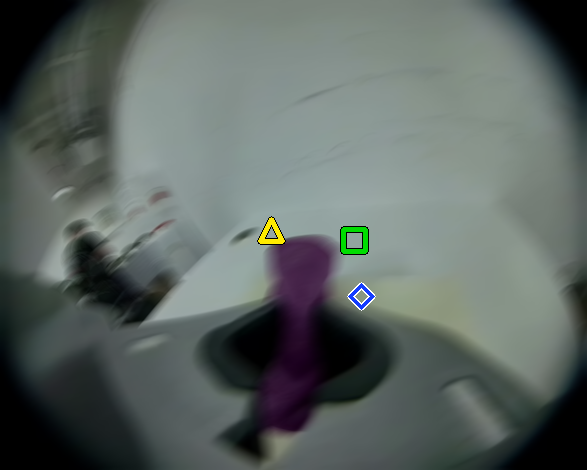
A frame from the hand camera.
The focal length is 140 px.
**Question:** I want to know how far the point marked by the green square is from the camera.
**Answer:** Roughly 27.7 cm

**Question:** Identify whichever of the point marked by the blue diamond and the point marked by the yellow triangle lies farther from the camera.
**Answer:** The point marked by the yellow triangle

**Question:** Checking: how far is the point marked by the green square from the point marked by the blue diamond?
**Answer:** Roughly 12.4 cm

